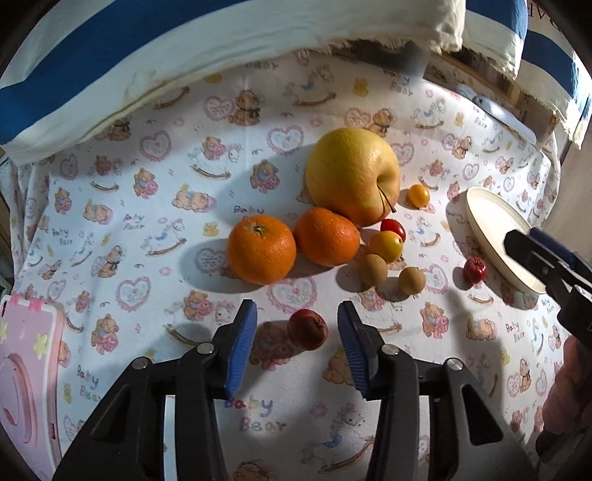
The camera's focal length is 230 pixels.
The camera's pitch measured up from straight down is 41 degrees.
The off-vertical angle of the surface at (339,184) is 20 degrees.
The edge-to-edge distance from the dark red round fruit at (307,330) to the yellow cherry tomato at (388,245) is 72 mm.
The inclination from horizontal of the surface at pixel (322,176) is 76 degrees.
